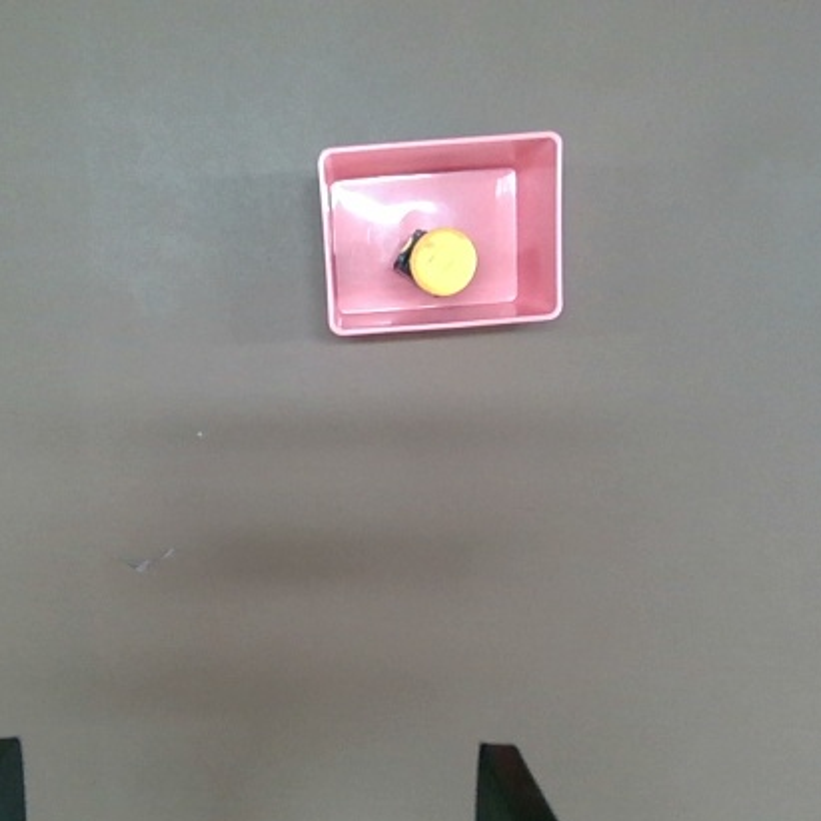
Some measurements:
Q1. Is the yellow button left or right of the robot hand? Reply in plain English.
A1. It's right for the yellow button.

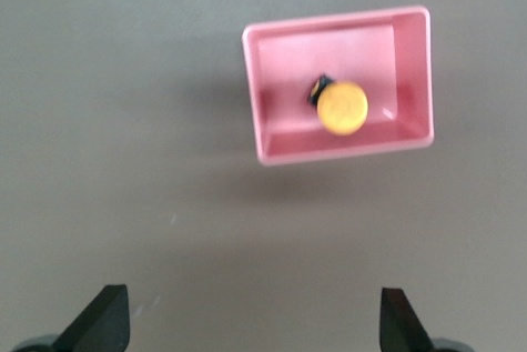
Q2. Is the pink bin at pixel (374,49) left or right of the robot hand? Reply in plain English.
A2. It's right for the pink bin.

